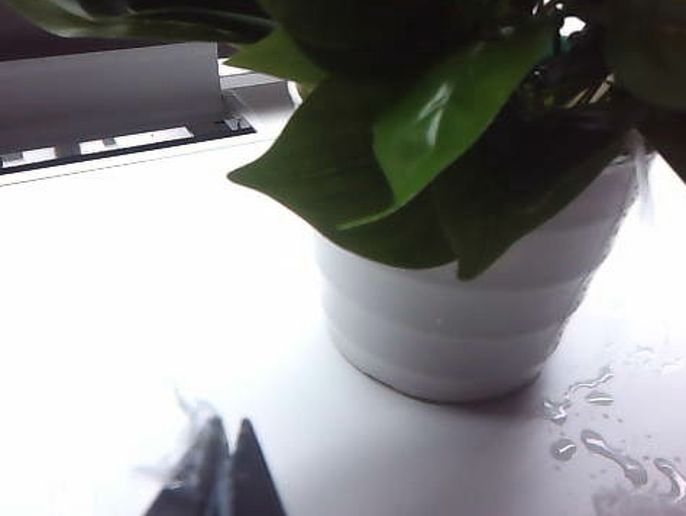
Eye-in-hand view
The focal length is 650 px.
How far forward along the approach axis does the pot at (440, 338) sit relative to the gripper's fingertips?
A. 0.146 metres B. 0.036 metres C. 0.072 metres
A
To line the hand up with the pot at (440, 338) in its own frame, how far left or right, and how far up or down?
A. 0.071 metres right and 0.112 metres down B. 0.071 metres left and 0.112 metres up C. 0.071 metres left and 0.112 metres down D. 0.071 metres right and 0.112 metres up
A
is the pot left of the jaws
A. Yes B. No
B
